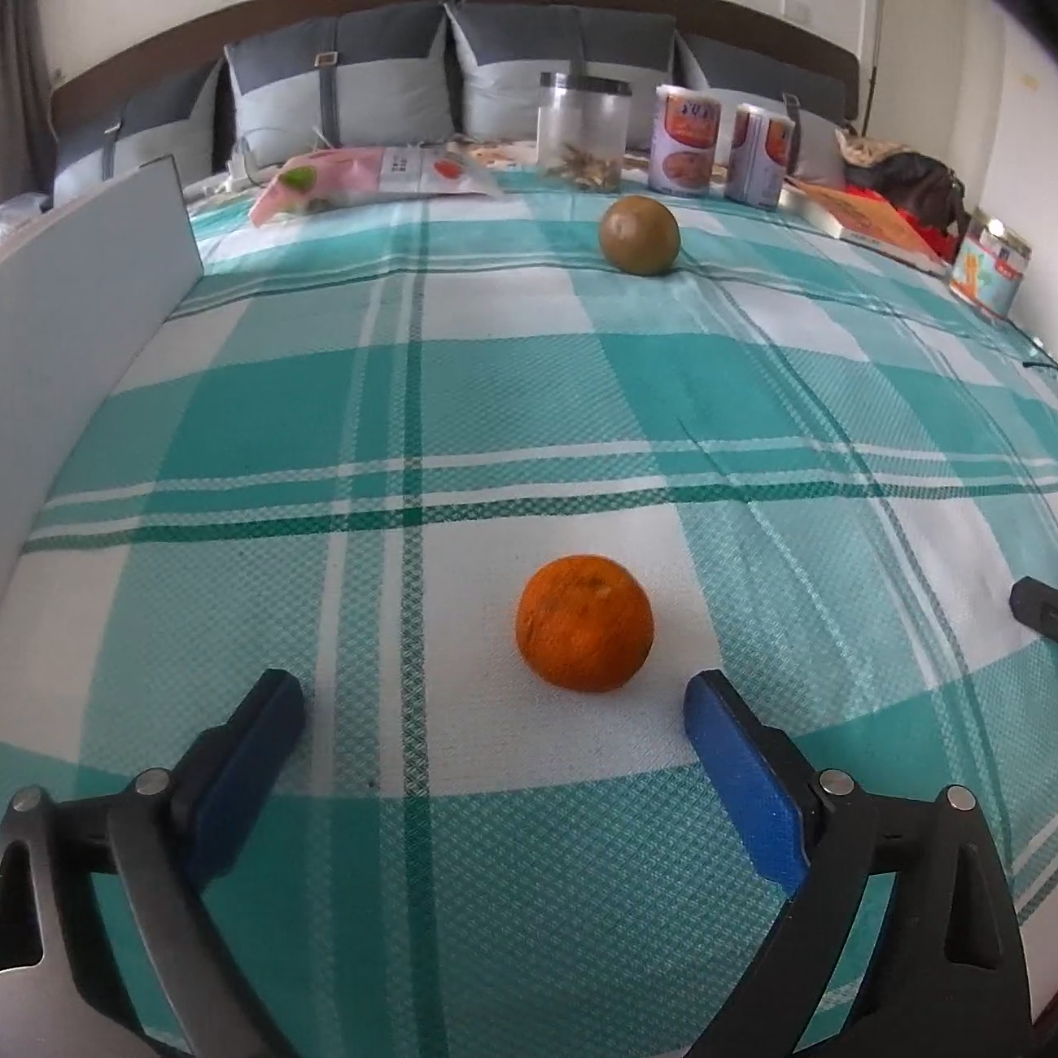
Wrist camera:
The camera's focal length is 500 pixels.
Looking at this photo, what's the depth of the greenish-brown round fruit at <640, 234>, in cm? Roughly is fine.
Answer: about 23 centimeters
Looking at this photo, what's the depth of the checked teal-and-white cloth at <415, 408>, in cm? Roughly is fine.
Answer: about 18 centimeters
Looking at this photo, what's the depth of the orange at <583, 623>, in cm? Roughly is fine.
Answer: about 10 centimeters
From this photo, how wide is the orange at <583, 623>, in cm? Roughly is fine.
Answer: about 3 centimeters
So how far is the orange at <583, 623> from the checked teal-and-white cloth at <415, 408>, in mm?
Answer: about 111 millimeters
